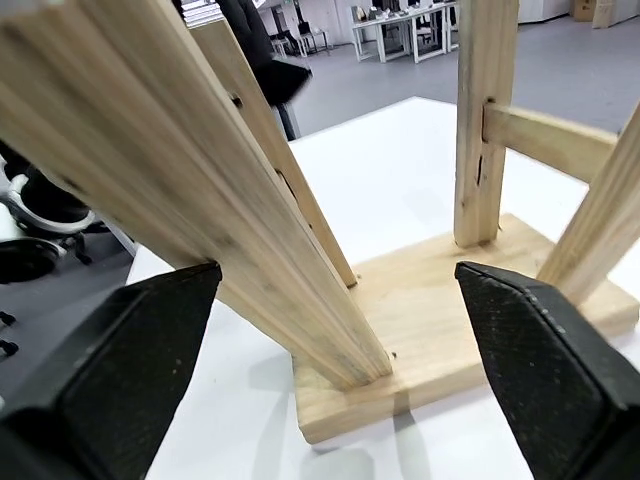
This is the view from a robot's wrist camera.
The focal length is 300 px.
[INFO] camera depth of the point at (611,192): 0.128 m
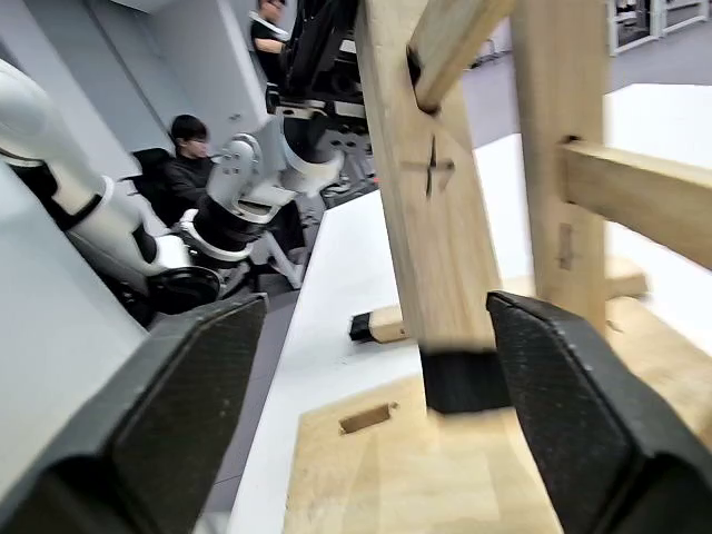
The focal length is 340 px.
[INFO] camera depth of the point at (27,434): 0.137 m
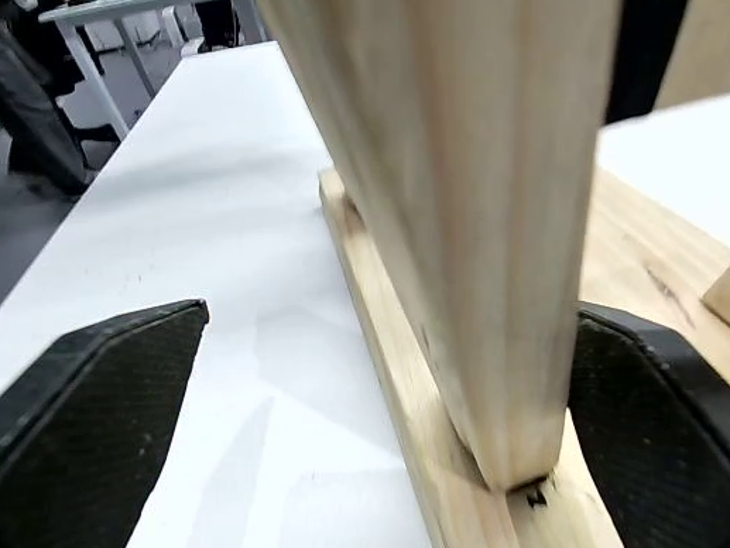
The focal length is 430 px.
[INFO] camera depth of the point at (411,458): 0.125 m
